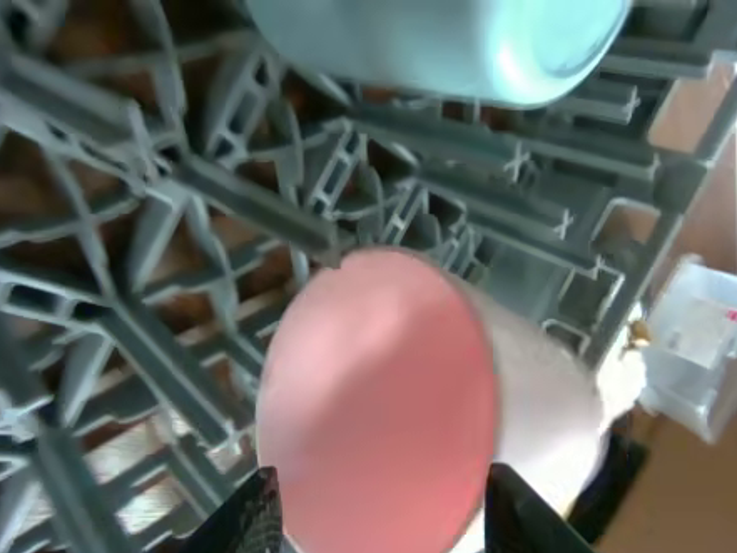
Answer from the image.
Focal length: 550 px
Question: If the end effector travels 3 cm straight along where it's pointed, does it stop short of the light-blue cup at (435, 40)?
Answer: yes

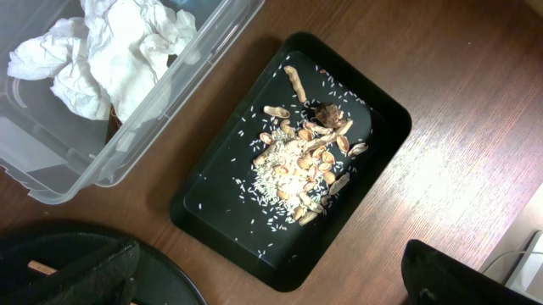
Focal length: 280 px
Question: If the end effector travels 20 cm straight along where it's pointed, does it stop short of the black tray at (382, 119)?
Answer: yes

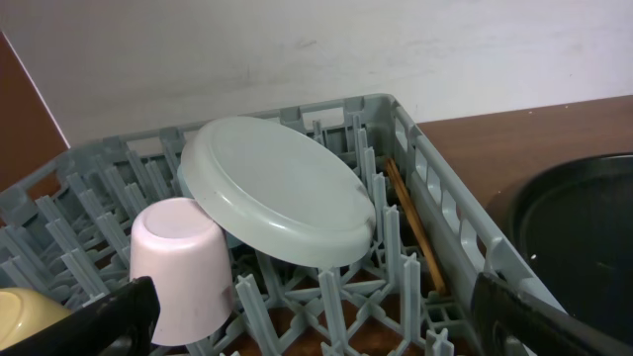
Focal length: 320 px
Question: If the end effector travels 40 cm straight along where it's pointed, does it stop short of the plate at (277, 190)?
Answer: no

